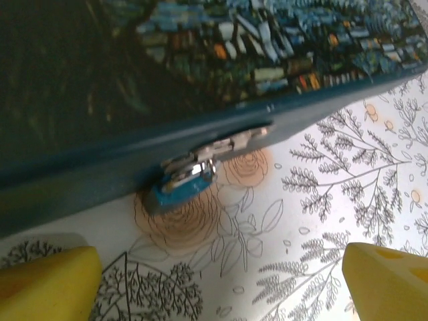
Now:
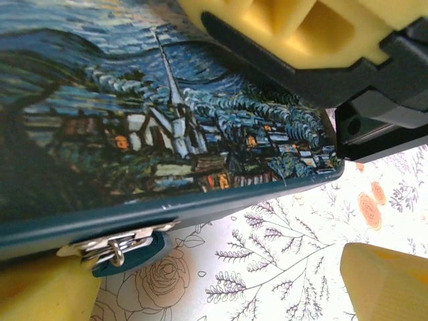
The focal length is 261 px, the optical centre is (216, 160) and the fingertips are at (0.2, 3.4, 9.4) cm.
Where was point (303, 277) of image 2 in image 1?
[374, 186]
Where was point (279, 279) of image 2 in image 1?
[350, 182]
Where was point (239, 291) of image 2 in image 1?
[311, 186]
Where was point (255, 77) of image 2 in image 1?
out of view
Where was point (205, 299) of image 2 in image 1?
[281, 187]
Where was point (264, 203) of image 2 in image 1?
[335, 114]
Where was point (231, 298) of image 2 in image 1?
[304, 190]
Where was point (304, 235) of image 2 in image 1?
[376, 149]
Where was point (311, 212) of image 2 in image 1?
[386, 129]
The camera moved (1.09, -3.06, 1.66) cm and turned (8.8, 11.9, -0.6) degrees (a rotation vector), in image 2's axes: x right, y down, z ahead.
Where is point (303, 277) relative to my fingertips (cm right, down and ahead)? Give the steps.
In image 1: (374, 186)
Lens distortion: small
Corrected for the turn = (374, 186) rotated by (-8.8, -11.9, 0.6) degrees = (310, 224)
Parallax in y = 224 - 277 = -53 px
Pixels from centre = 224 - 160 = 64 px
Depth = (focal length * move down - pixels from centre * move ahead) / parallax = (261 * (-3.06) - 64 * 1.66) / (-53) = (-798.66 - 106.24) / (-53) = -904.9 / (-53) = 17.1 cm
Right of the camera = (x - centre x) * depth / focal length = (303 - 216) * 17.1 / 261 = 5.7 cm
Down from the camera = (y - centre y) * depth / focal length = (277 - 160) * 17.1 / 261 = 7.7 cm
Offset = (right, down, depth) - fingertips = (5.7, 7.7, 17.1) - (0.2, 3.4, 9.4) = (5.5, 4.3, 7.7) cm
Between the fingers? no
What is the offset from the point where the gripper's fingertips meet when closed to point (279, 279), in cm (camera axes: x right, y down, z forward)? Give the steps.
In image 1: (350, 182)
Lens distortion: small
Corrected for the turn = (350, 182) rotated by (-8.8, -11.9, 0.6) degrees = (289, 221)
Parallax in y = 221 - 279 = -58 px
Pixels from centre = 221 - 160 = 61 px
Depth = (focal length * move down - pixels from centre * move ahead) / parallax = (261 * (-3.06) - 61 * 1.66) / (-58) = (-798.66 - 101.26) / (-58) = -899.92 / (-58) = 15.5 cm
Right of the camera = (x - centre x) * depth / focal length = (279 - 216) * 15.5 / 261 = 3.7 cm
Down from the camera = (y - centre y) * depth / focal length = (279 - 160) * 15.5 / 261 = 7.1 cm
Offset = (right, down, depth) - fingertips = (3.7, 7.1, 15.5) - (0.2, 3.4, 9.4) = (3.5, 3.7, 6.1) cm
Between the fingers? no
